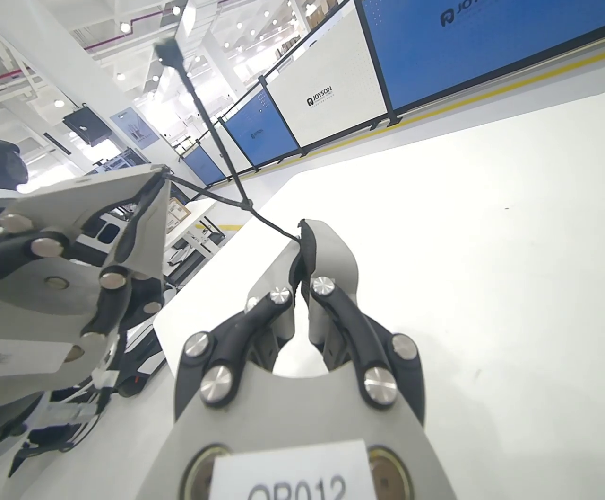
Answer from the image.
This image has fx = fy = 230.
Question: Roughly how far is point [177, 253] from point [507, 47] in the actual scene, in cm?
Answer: roughly 322.9 cm

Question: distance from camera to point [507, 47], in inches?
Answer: It's about 56.5 in away.

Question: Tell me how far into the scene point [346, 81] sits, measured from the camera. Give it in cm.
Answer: Somewhere near 215.2 cm.

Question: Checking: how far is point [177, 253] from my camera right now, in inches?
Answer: I'd say 90.6 in.

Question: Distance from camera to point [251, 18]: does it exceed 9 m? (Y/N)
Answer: N

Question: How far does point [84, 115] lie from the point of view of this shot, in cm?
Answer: Point [84, 115] sits about 338.7 cm away.

